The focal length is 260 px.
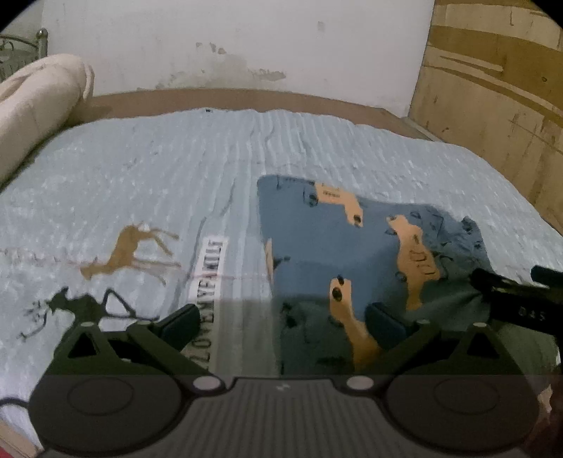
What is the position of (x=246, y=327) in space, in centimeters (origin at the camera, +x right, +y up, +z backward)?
(-2.3, -5.1, -15.2)

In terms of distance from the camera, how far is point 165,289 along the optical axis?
164mm

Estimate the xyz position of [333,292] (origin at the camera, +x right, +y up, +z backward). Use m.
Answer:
(0.029, -0.029, -0.154)

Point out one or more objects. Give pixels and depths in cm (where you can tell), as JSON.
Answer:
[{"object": "light blue bedspread", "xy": [175, 169], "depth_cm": 31.7}, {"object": "rolled cream blanket", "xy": [38, 102]}]

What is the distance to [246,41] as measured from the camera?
1015 mm

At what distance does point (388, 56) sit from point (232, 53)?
83.0 cm

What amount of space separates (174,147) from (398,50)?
1380 millimetres

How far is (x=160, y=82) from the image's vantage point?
3.608ft

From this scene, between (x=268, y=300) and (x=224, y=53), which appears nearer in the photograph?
(x=268, y=300)

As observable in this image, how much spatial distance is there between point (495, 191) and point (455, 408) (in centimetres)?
62.0

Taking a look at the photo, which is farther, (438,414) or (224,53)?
(224,53)

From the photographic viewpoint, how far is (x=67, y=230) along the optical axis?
0.642 feet

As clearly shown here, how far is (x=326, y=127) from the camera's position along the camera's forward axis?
1.610 ft

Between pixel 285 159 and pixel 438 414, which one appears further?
pixel 285 159

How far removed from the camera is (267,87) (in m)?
1.191

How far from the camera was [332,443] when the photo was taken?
38mm

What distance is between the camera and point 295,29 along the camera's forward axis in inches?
38.74

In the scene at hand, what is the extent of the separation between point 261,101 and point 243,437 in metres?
1.092
